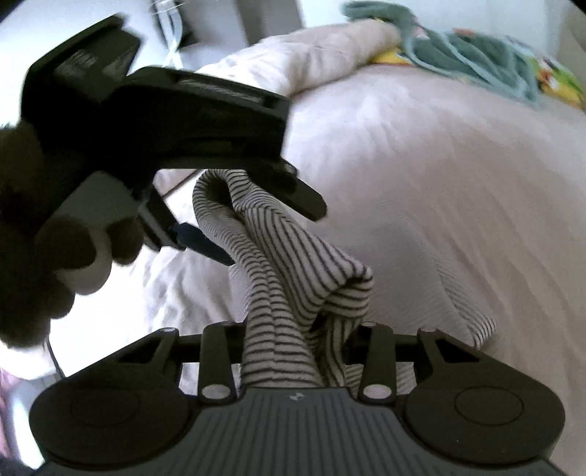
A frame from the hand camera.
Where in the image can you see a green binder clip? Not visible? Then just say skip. skip
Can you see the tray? no
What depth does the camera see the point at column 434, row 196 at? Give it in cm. 31.6
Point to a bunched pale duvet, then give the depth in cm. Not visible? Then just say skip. column 330, row 55, 72.0 cm
